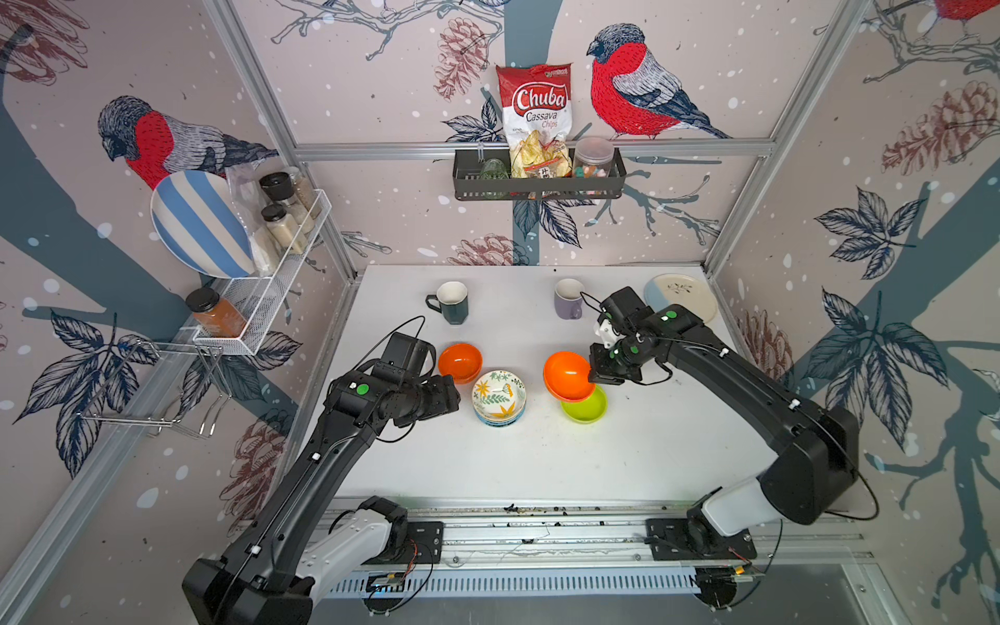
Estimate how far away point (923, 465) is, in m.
0.637
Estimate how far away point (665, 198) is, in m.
1.118
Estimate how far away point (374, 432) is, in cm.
49.8
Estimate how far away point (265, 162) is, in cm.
88.2
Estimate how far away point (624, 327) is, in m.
0.659
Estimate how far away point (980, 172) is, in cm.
54.8
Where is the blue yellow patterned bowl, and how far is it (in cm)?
(511, 422), 84.3 cm
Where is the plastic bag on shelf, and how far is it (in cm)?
(246, 180), 72.3 cm
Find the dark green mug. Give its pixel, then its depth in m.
(451, 298), 1.067 m
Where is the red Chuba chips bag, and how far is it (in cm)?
(536, 99), 80.4 cm
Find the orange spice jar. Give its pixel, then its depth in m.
(214, 316), 0.620 m
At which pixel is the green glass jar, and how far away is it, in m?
(492, 170), 0.946 m
